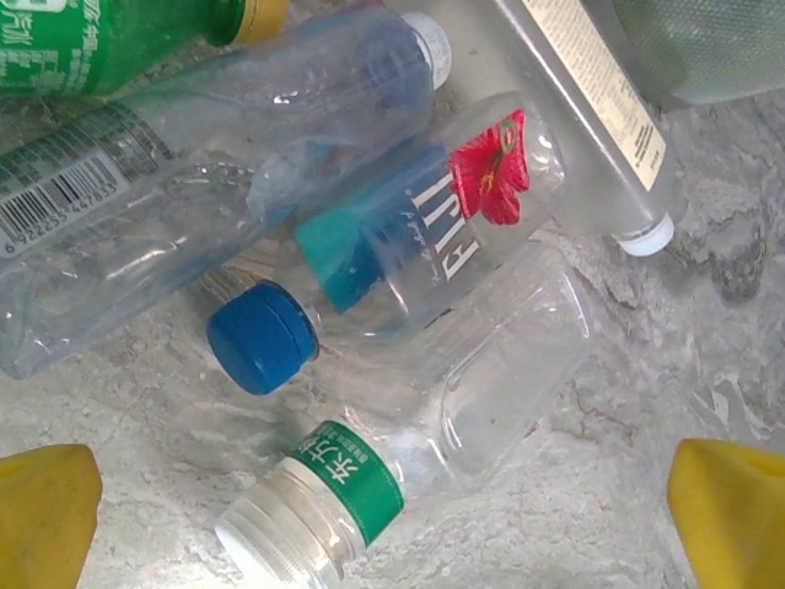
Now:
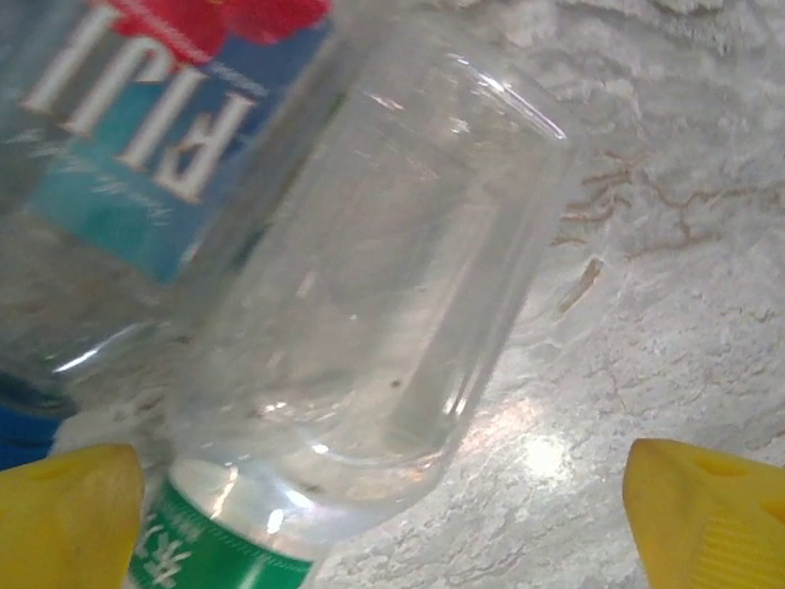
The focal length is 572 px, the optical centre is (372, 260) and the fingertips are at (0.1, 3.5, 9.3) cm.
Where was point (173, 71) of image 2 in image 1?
[458, 215]
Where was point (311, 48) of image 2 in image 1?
[503, 235]
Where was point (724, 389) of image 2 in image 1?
[572, 544]
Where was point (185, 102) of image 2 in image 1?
[458, 232]
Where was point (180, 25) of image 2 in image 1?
[467, 196]
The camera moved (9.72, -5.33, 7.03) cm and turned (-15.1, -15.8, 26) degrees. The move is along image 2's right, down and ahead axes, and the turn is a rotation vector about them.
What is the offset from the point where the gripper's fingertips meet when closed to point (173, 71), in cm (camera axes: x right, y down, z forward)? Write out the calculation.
Match in image 1: (458, 215)
Lens distortion: small
Without the rotation = (458, 215) rotated by (15.1, 15.8, -26) degrees = (567, -28)
Parallax in x = 567 − 173 = 394 px
Pixels from centre = 567 − 372 = 195 px
Depth = (focal length × move right − pixels from centre × move ahead) / parallax = (572 × 9.72 − 195 × 7.03) / 394 = (5559.84 − 1370.85) / 394 = 4188.99 / 394 = 10.6 cm
Right of the camera = (x − centre x) × depth / focal length = (173 − 372) × 10.6 / 572 = -3.7 cm
Down from the camera = (y − centre y) × depth / focal length = (71 − 260) × 10.6 / 572 = -3.5 cm
From the fingertips = (right, down, depth) − fingertips = (-3.7, -3.5, 10.6) − (0.1, 3.5, 9.3) = (-3.8, -7.0, 1.3) cm
Between the fingers? no
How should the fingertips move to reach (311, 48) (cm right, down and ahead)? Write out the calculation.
Match in image 1: (503, 235)
Lens distortion: small
Without the rotation = (503, 235) rotated by (15.1, 15.8, -26) degrees = (628, -35)
Parallax in x = 628 − 311 = 317 px
Pixels from centre = 628 − 372 = 256 px
Depth = (focal length × move right − pixels from centre × move ahead) / parallax = (572 × 9.72 − 256 × 7.03) / 317 = (5559.84 − 1799.68) / 317 = 3760.16 / 317 = 11.9 cm
Right of the camera = (x − centre x) × depth / focal length = (311 − 372) × 11.9 / 572 = -1.3 cm
Down from the camera = (y − centre y) × depth / focal length = (48 − 260) × 11.9 / 572 = -4.4 cm
From the fingertips = (right, down, depth) − fingertips = (-1.3, -4.4, 11.9) − (0.1, 3.5, 9.3) = (-1.4, -7.9, 2.6) cm
Between the fingers? no
